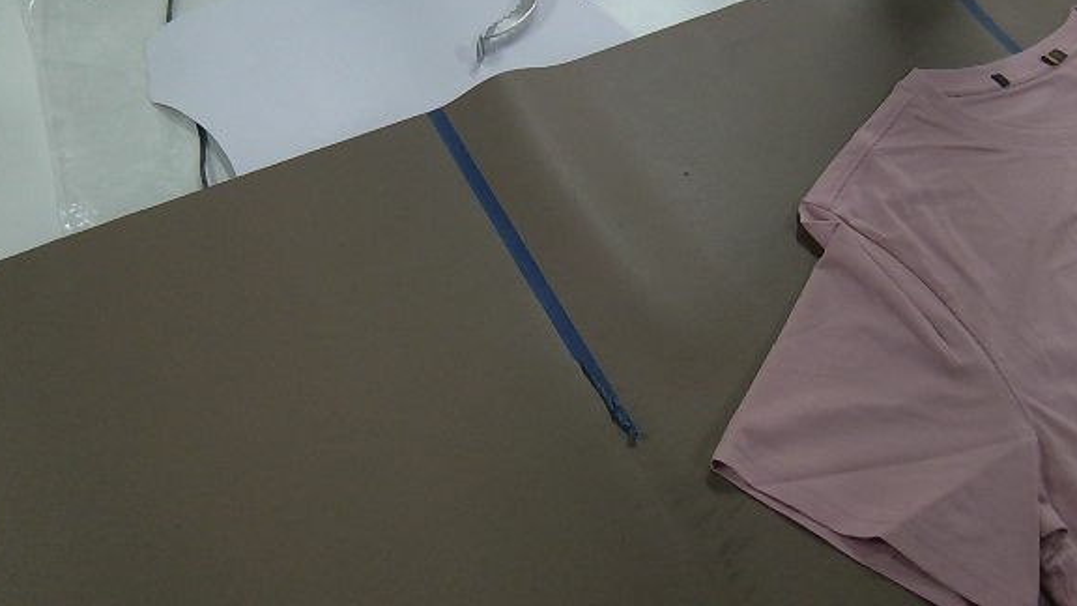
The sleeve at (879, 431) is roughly 15.5 cm across.
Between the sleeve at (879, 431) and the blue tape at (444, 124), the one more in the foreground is the sleeve.
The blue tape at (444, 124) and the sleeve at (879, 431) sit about 31.8 cm from each other.
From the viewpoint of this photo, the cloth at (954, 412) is 47.5 cm away.
